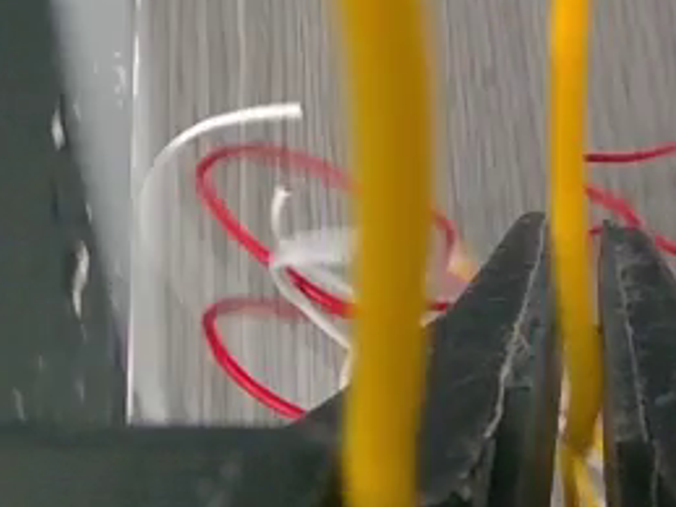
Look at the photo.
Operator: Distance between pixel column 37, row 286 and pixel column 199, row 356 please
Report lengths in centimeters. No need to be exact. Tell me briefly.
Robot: About 5 centimeters, straight-line.
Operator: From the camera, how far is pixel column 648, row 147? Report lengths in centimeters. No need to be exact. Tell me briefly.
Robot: It's roughly 26 centimeters from the lens.
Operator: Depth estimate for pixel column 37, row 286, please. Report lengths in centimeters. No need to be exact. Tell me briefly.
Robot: Estimated at 31 centimeters.
